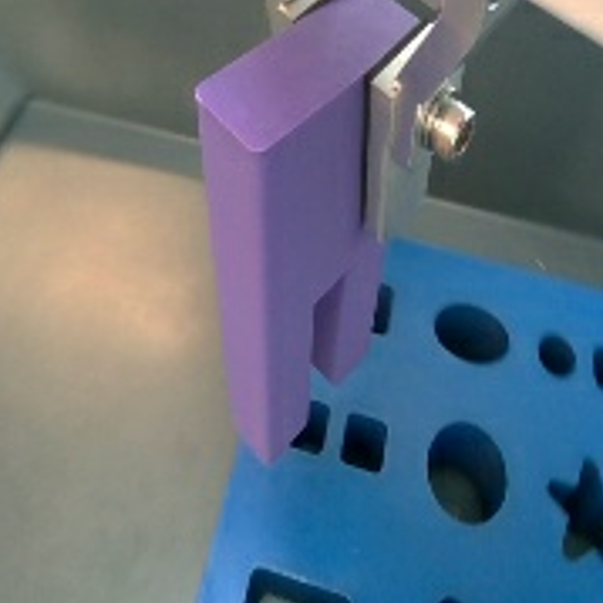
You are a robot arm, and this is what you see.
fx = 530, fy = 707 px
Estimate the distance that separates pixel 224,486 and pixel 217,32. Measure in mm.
approx. 249mm
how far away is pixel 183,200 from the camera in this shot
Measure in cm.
approx. 43.3cm
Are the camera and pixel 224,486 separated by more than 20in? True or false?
false
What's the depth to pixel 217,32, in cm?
approx. 39.7cm
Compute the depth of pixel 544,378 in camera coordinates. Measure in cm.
approx. 30.2cm
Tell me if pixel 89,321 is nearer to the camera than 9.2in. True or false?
false
